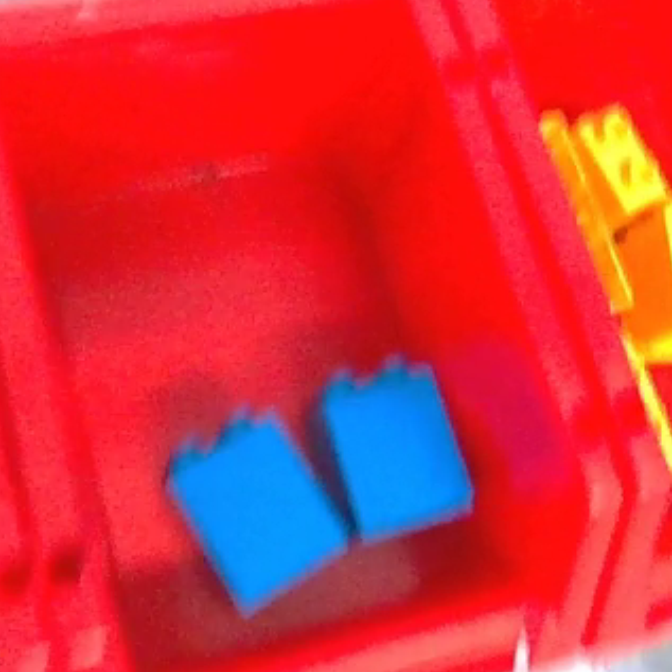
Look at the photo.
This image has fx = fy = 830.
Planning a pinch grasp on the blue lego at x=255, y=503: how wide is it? around 3.3 cm
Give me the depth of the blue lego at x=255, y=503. around 20.9 cm
